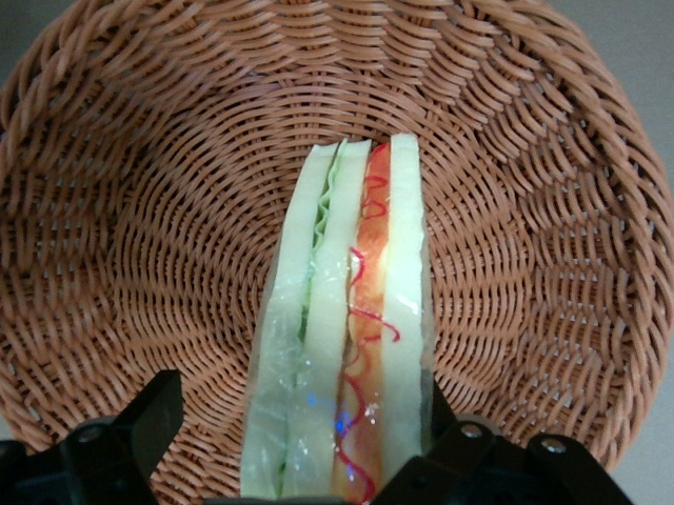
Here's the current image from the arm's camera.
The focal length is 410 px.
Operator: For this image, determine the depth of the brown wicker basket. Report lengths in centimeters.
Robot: 19.4 centimetres.
